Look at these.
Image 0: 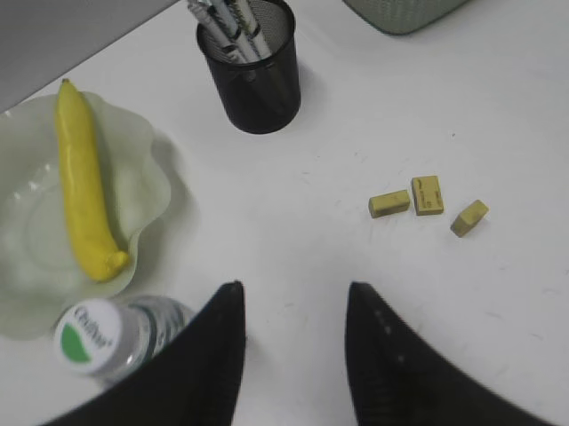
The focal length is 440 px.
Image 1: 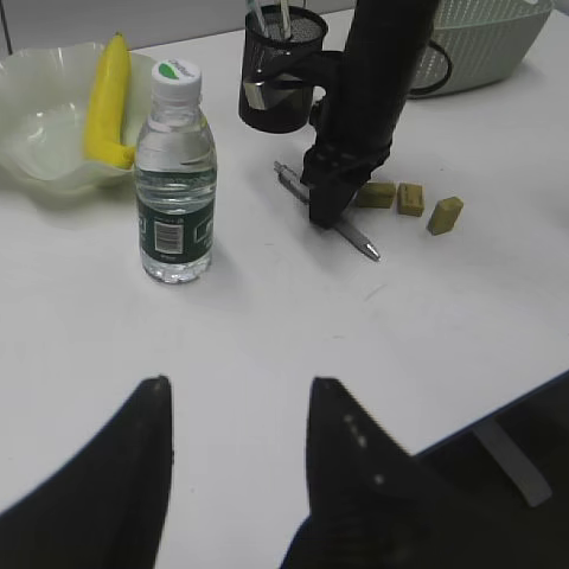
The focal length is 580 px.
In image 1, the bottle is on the left.
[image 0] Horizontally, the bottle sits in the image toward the left.
